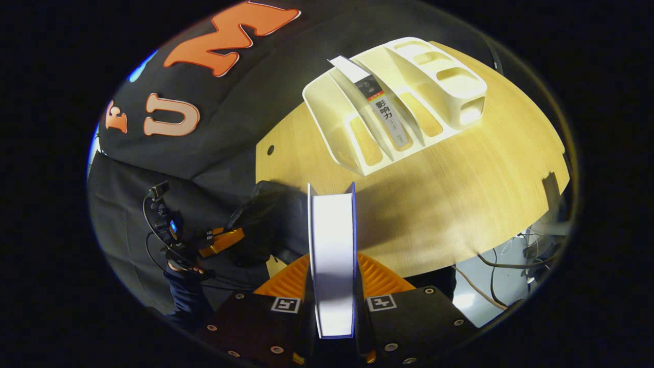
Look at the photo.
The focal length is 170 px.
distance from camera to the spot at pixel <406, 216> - 34 centimetres
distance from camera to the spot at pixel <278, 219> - 47 centimetres
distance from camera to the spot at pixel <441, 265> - 25 centimetres
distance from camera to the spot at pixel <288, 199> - 47 centimetres
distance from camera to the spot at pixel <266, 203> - 40 centimetres
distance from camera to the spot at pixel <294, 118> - 67 centimetres
